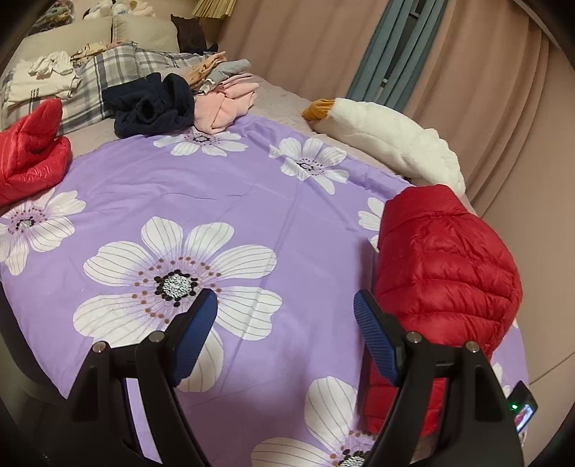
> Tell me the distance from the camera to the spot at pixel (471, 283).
15.3 centimeters
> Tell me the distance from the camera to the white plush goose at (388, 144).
56.0 centimeters
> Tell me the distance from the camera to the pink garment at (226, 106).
55.7 centimeters
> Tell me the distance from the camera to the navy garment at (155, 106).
41.4 centimeters
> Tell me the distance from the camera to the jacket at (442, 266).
17.5 centimeters
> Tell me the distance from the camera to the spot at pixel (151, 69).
58.3 centimeters
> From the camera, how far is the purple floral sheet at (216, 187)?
37.7 centimeters
